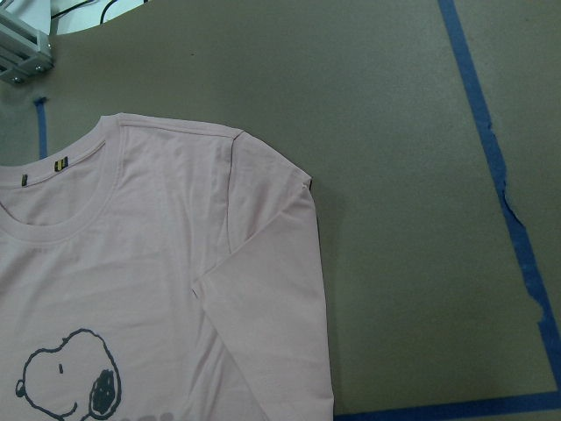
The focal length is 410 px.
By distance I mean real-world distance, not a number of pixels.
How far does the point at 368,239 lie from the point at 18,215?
355 mm

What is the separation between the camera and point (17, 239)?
16.16 inches

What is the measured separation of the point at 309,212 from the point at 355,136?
0.068m

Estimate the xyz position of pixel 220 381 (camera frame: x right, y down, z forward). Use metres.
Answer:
(-0.047, 0.133, 0.312)

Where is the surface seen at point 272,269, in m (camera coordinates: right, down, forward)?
(-0.007, 0.047, 0.312)

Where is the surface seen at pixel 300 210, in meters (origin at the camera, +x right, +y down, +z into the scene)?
(0.014, 0.001, 0.315)

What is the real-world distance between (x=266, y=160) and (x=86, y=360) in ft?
0.779

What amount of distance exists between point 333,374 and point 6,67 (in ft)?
1.432

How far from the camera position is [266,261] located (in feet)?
1.031

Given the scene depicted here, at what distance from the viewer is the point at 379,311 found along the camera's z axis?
284mm

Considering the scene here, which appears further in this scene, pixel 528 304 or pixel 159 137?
pixel 159 137

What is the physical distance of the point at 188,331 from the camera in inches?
12.96

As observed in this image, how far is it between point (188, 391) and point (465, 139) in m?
0.282

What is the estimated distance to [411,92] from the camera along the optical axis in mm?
303

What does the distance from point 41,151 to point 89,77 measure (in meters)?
0.092

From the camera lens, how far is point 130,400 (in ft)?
1.102

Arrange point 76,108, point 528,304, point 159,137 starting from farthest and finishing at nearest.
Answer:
1. point 76,108
2. point 159,137
3. point 528,304

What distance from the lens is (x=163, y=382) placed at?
32.8cm

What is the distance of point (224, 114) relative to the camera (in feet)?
1.163

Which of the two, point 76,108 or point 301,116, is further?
point 76,108

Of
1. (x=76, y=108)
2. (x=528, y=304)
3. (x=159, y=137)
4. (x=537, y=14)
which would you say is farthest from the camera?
(x=76, y=108)

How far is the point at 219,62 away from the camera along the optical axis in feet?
1.198

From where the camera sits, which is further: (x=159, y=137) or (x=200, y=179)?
(x=159, y=137)
